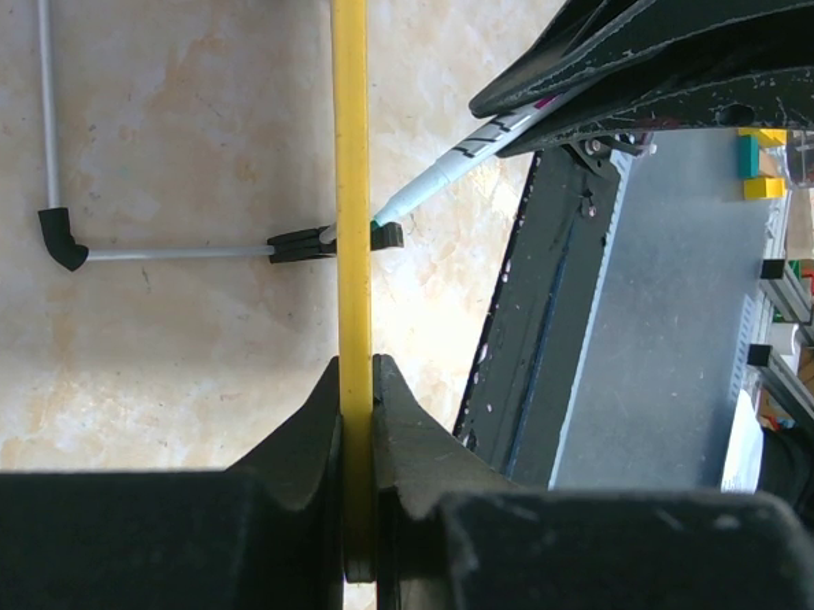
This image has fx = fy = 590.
To reach the white marker at (499, 132), the yellow strip at (350, 259) would have to move horizontally in the image, toward the right.
The way the yellow strip at (350, 259) must go, vertically in the frame, to land at the white marker at (499, 132) is up.
Judged by distance to the camera, the white marker at (499, 132) versus the yellow strip at (350, 259) is farther.
